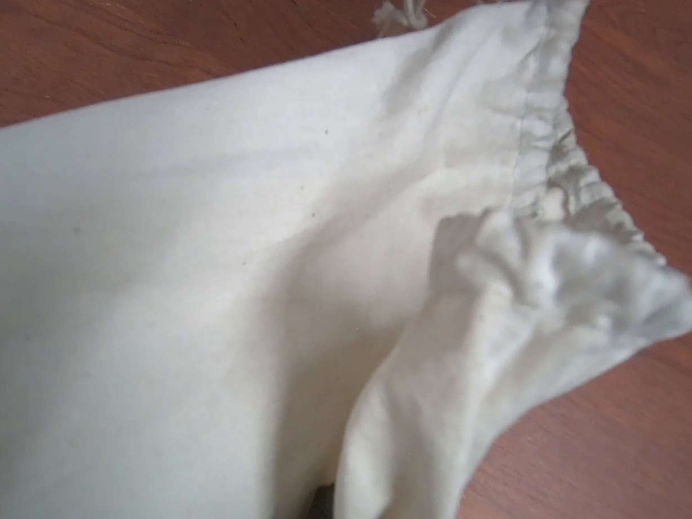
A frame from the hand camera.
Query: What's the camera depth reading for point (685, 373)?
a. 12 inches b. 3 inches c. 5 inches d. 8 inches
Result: d
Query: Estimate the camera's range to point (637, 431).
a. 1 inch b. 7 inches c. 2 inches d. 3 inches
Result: b
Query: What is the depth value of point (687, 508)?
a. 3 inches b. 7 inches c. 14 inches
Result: b
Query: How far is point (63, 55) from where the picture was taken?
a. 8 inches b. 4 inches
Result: a
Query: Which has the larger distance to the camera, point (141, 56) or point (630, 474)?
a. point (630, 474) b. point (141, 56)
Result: b
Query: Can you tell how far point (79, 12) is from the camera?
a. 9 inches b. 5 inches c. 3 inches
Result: a
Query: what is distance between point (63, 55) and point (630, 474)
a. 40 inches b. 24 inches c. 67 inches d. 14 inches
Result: d
